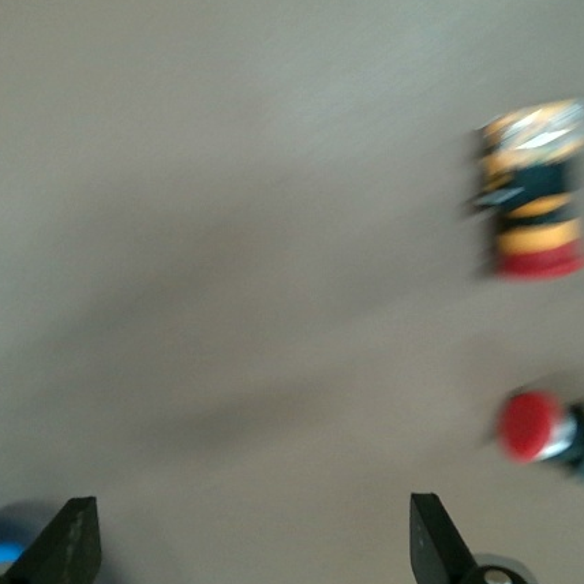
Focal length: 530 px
[request] Work out where to send the fingers, relative to themselves, to reach the orange-and-red button at (532, 187).
[reply] 12.2 cm right, 10.7 cm up and 8.5 cm forward
[request] Along the approach axis only, how far from the fingertips to the red push button at (580, 437)?
[reply] 11.5 cm
[request] Does the end effector need a leftward or rightward shift to align with the red push button at (580, 437)?
[reply] right
